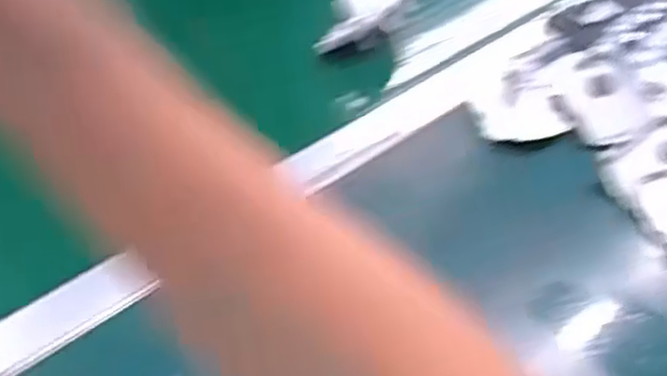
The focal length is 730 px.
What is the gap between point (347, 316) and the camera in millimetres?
240

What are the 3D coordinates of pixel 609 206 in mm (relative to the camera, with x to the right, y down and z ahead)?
(216, 14, 578)

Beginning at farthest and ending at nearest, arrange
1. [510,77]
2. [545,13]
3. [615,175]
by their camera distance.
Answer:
[545,13] > [510,77] > [615,175]

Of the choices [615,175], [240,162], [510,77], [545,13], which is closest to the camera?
[240,162]

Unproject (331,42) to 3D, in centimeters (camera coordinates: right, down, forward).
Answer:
(-0.2, -13.4, 67.5)

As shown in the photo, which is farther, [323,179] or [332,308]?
[323,179]

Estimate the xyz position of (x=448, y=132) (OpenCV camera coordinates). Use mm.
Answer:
(97, -47, 619)

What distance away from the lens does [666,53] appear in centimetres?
69.3

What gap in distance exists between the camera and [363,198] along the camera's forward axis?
0.591 meters

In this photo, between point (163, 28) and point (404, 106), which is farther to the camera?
point (163, 28)

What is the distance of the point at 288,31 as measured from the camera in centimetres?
82.6

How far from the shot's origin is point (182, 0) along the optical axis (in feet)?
2.621

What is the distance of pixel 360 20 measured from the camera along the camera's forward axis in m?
0.666

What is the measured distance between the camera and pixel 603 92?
2.033 ft

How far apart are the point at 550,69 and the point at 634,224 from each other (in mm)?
172

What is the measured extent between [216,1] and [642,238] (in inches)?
19.90

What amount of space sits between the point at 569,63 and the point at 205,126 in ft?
1.671

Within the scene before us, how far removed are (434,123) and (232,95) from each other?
0.882 ft

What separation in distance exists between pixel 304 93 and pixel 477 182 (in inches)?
11.34

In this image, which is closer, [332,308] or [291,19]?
[332,308]

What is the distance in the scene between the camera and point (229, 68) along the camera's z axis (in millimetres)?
808

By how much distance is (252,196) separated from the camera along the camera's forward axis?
23.0 centimetres

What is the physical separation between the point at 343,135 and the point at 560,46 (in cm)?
24.4
